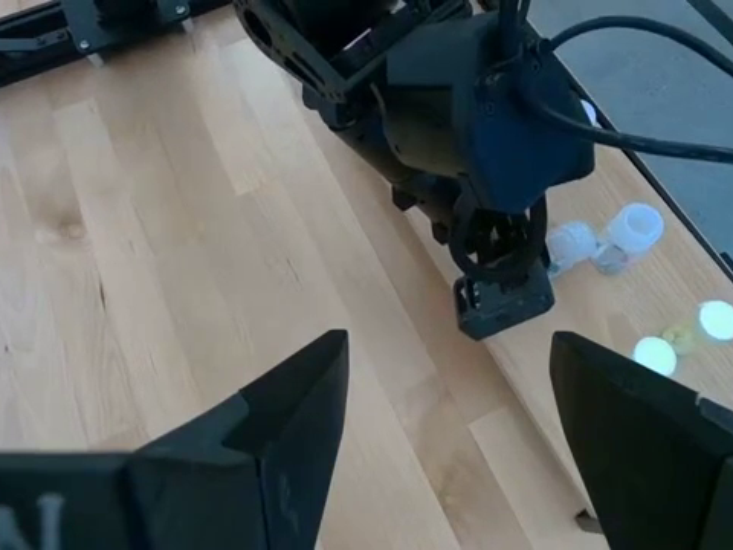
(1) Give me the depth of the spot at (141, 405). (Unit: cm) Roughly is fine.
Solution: 42 centimeters
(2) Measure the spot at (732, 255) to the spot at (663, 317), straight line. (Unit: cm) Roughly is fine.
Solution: 123 centimeters
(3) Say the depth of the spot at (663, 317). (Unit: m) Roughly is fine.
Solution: 0.36 meters
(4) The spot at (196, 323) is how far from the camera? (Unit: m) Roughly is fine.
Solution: 0.45 meters
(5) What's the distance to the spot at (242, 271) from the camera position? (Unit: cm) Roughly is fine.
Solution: 46 centimeters
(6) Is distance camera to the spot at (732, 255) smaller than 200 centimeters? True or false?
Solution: True
